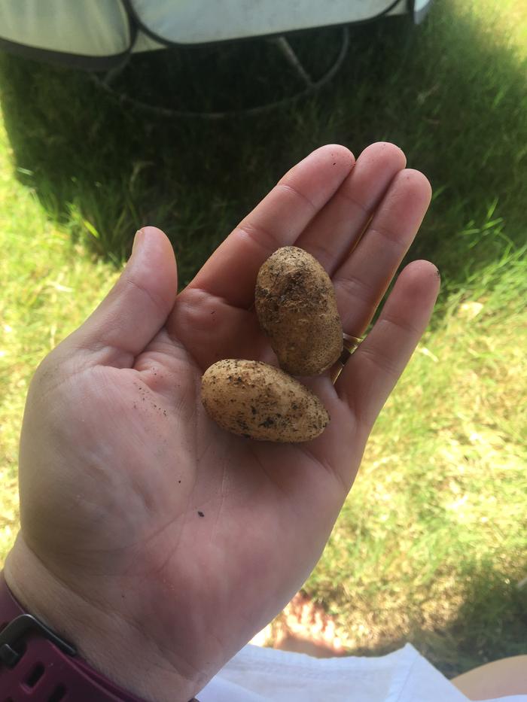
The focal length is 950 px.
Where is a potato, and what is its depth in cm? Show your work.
Location: (298, 312)
Edge pixels: (281, 249), (316, 374)
Size in the image = sqrt((316 - 281)^2 + (374 - 249)^2) = 130 px
Real size: about 4.1 cm
Depth = focal length * real size / size in the image = 950 * 4.1 / 130 = 30.0 cm
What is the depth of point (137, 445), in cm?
27.7
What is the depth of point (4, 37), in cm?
39.3
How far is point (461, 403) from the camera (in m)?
0.40
